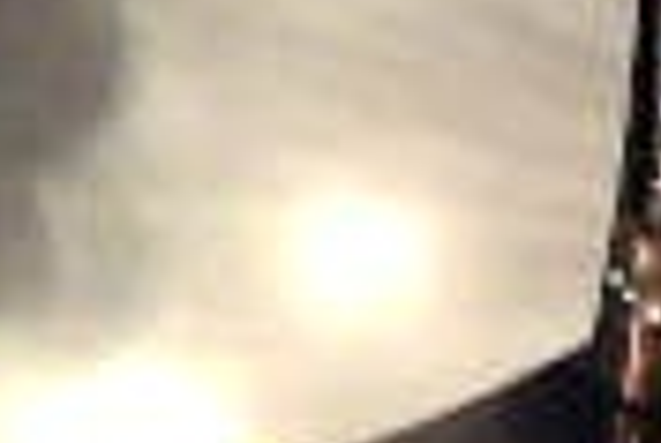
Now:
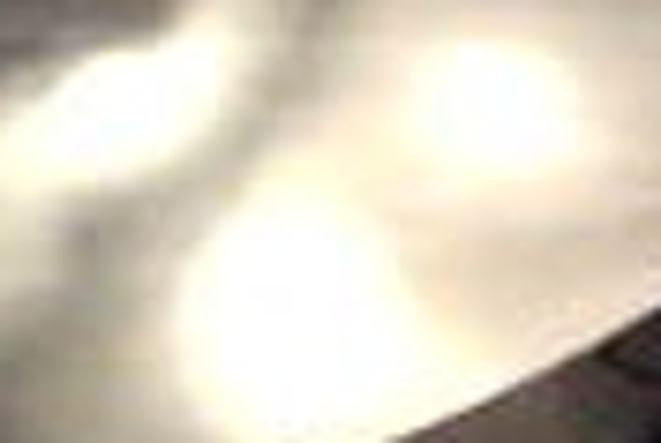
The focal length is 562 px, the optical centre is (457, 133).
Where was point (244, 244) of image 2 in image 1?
[95, 175]
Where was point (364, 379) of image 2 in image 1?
[214, 391]
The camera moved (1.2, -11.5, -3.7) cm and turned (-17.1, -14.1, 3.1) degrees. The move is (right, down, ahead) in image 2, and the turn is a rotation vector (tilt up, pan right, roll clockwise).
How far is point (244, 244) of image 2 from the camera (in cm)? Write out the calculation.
In image 1: (95, 175)
Lens distortion: too large to triangulate
Depth by eye ≈ 31.2 cm
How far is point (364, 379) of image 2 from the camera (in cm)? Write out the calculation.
In image 1: (214, 391)
Lens distortion: too large to triangulate
Depth by eye ≈ 36.7 cm
